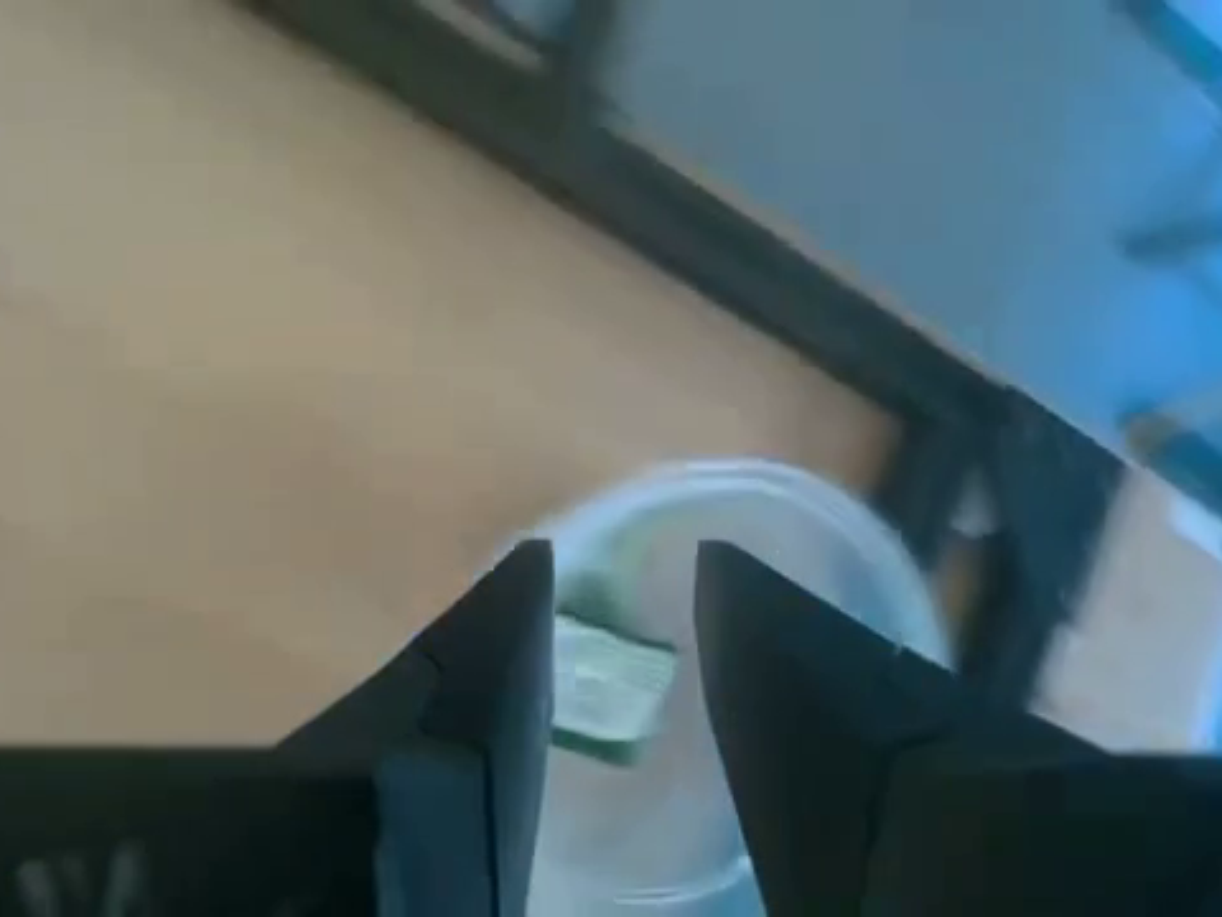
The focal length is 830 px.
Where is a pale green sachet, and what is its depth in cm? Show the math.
Location: (609, 689)
Opposite edges: (578, 750), (619, 634)
Apparent size = sqrt((619 - 578)^2 + (750 - 634)^2) = 123 px
Actual size ≈ 3.5 cm
Depth = focal length * actual size / apparent size = 830 * 3.5 / 123 = 23.6 cm
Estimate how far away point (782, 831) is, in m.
0.074
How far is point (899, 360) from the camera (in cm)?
26.2
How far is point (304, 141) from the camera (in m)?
0.226
